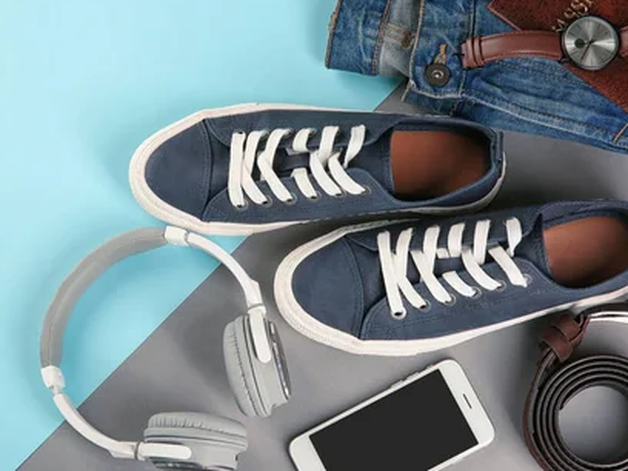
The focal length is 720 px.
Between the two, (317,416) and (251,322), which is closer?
(251,322)

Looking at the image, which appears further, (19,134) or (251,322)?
(19,134)

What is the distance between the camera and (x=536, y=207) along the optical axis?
0.80m

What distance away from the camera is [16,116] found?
86 centimetres

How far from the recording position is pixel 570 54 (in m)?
0.76

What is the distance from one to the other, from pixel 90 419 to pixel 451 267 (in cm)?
45

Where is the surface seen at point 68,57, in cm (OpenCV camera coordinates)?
(-30, -22, 87)

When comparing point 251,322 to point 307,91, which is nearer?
point 251,322

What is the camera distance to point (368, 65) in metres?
0.83

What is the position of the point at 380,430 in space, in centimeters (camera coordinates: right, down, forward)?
(7, 22, 82)

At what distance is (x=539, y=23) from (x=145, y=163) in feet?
1.49

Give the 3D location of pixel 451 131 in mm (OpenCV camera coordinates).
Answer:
(155, -117, 822)

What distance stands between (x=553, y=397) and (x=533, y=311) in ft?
0.31

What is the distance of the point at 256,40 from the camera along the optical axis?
2.87ft

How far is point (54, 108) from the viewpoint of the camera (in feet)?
2.82

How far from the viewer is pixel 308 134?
32.1 inches

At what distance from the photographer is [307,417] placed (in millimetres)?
837

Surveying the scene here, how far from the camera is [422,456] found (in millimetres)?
821

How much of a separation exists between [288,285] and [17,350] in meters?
0.33

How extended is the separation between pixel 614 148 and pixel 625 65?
10 centimetres

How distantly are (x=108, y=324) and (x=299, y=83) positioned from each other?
37 centimetres
